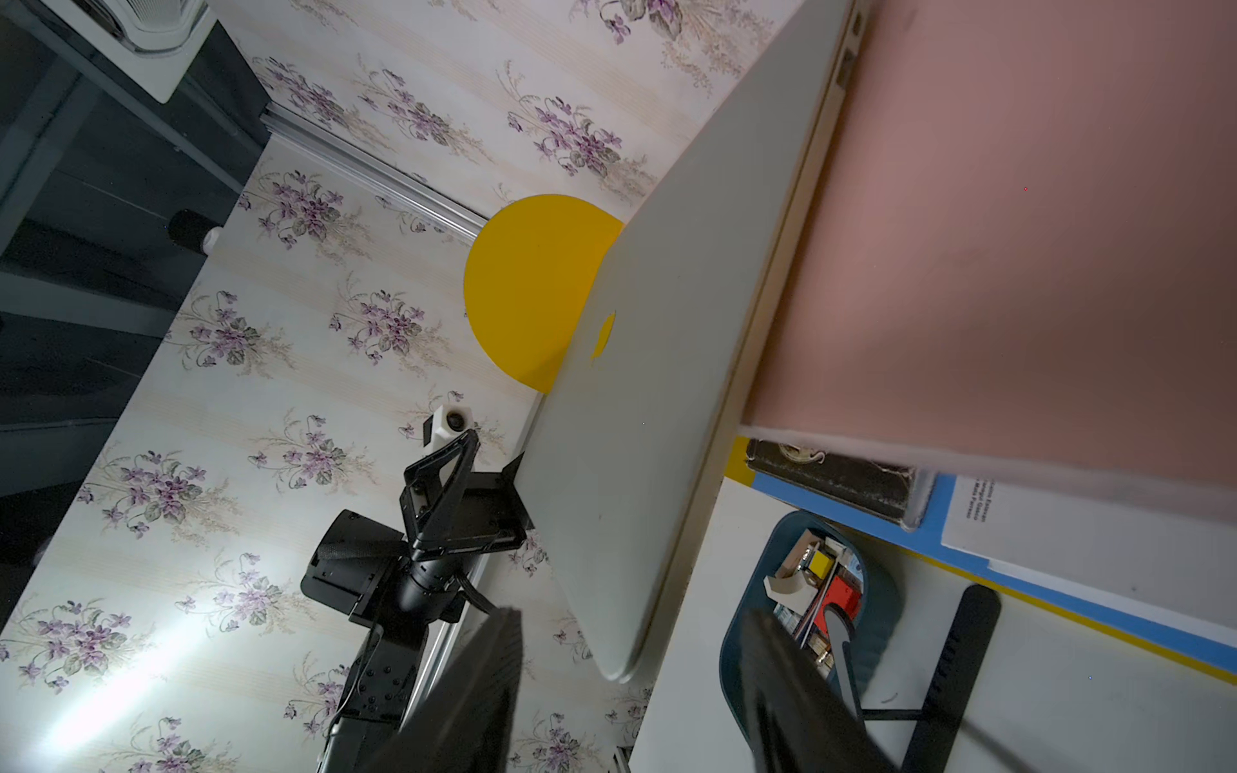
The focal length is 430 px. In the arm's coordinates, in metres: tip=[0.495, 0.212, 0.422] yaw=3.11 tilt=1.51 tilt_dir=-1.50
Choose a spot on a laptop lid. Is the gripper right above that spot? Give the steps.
Laptop lid: at (656, 401)
Going straight down, the gripper lands at: (642, 637)
Offset right in the image ≈ 0.014 m
Offset up in the image ≈ 0.067 m
Image right, in the arm's axes = (cos(yaw), sin(yaw)) = (cos(3.11), sin(3.11)) = (-1.000, 0.032)
Image up, in the arm's axes = (-sin(yaw), cos(yaw)) = (-0.032, -1.000)
Move = offset right · image right + offset up · image up = 0.014 · (-1.000, 0.032) + 0.067 · (-0.032, -1.000) = (-0.016, -0.067) m
Target = tip + move = (0.495, 0.212) + (-0.016, -0.067) = (0.479, 0.145) m
Distance to move = √((-0.016)² + (-0.067)²) = 0.069 m
Lined up (within 0.02 m)? 0.069 ≥ 0.02, so no
